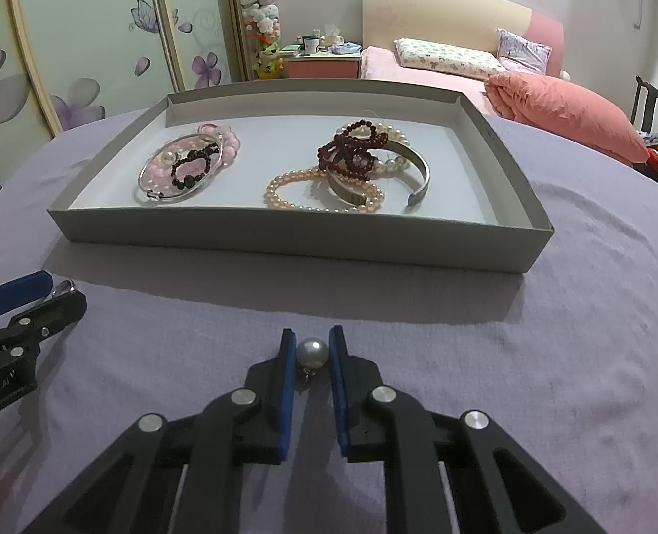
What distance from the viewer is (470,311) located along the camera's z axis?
0.452 feet

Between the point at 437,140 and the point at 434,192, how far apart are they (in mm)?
81

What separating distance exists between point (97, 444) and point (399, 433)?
13.4cm

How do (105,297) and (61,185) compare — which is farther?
(61,185)

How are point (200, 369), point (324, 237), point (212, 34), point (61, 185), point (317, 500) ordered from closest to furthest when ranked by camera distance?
point (317, 500)
point (200, 369)
point (324, 237)
point (61, 185)
point (212, 34)

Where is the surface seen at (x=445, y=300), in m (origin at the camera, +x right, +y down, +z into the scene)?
(0.058, 0.017, 0.142)

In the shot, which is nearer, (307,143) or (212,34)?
(307,143)

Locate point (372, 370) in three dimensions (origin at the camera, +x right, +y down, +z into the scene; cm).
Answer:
(1.4, 3.3, 9.1)

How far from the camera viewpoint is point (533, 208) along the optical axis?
142 mm

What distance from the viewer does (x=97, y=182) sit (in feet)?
0.654

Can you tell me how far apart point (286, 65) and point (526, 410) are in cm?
202.6

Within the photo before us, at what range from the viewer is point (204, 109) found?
28.2cm

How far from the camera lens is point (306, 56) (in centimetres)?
150.7

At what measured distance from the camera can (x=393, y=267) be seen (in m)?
0.155

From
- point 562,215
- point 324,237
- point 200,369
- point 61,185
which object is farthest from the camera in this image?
point 61,185

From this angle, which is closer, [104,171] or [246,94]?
[104,171]

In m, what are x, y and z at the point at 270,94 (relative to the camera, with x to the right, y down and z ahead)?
(-0.058, -0.177, 0.272)

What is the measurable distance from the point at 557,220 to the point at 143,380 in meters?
0.282

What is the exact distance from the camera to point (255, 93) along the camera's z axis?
0.894 feet

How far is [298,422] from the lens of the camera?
108 mm

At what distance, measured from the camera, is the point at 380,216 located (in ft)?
0.422

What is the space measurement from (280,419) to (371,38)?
215.9 cm

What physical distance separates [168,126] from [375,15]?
1.911 metres
